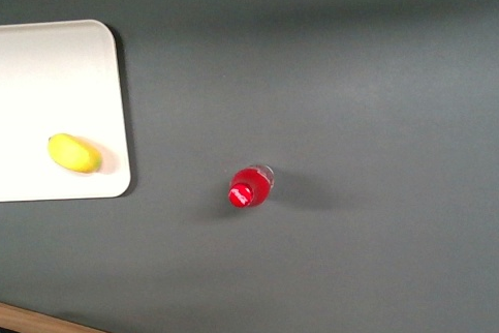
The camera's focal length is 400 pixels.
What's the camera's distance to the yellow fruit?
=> 59.5 centimeters
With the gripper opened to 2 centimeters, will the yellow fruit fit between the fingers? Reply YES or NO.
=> NO
